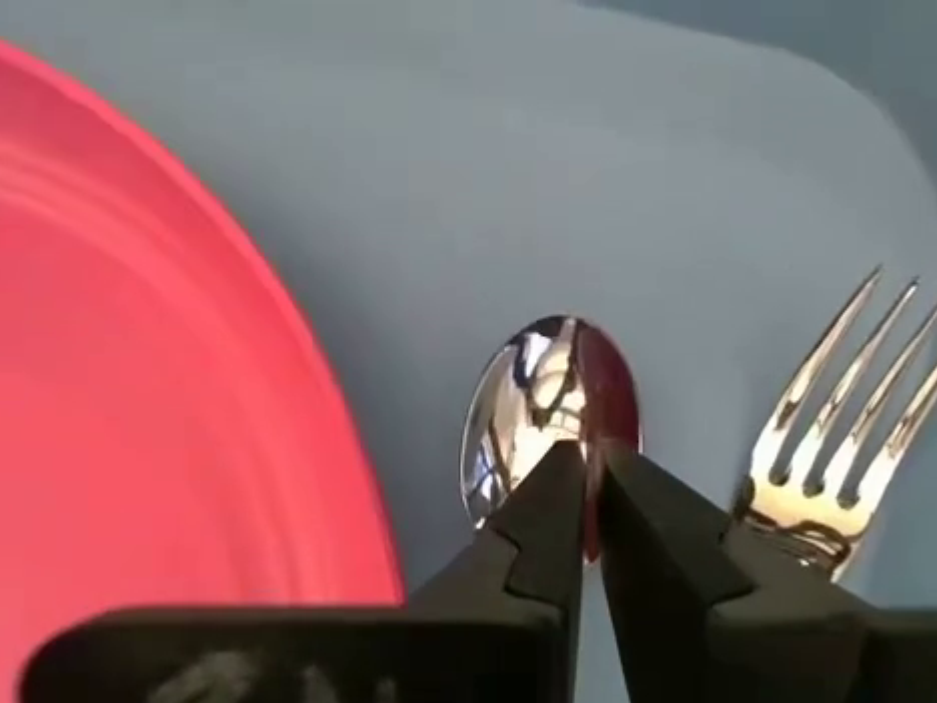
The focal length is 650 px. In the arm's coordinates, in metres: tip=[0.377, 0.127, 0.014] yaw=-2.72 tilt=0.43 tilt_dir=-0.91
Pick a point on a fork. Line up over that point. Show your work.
Fork: pixel (815, 507)
Where the gripper would land: (599, 460)
Error right in the picture ≈ 0.040 m
Error up in the picture ≈ -0.008 m
Picture right, in the arm's axes = (cos(yaw), sin(yaw)) = (cos(-2.72), sin(-2.72)) = (-0.912, -0.409)
Picture up, in the arm's axes = (-sin(yaw), cos(yaw)) = (0.409, -0.912)
Move = error right × picture right + error up × picture up = 0.040 × (-0.912, -0.409) + (-0.008) × (0.409, -0.912) = (-0.040, -0.009) m
Target = tip + move = (0.377, 0.127) + (-0.040, -0.009) = (0.337, 0.118) m
Length of the move = √((-0.040)² + (-0.009)²) = 0.041 m
Lined up before the move (within 0.02 m)? 0.041 ≥ 0.02, so no
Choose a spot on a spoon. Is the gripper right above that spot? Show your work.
Spoon: pixel (537, 403)
Where the gripper would land: (599, 460)
Error right in the picture ≈ -0.009 m
Error up in the picture ≈ 0.011 m
Picture right, in the arm's axes = (cos(yaw), sin(yaw)) = (cos(-2.72), sin(-2.72)) = (-0.912, -0.409)
Picture up, in the arm's axes = (-sin(yaw), cos(yaw)) = (0.409, -0.912)
Move = error right × picture right + error up × picture up = -0.009 × (-0.912, -0.409) + 0.011 × (0.409, -0.912) = (0.013, -0.006) m
Target = tip + move = (0.377, 0.127) + (0.013, -0.006) = (0.390, 0.121) m
Length of the move = √(0.013² + (-0.006)²) = 0.014 m
Lined up (within 0.02 m)? 0.014 < 0.02, so yes
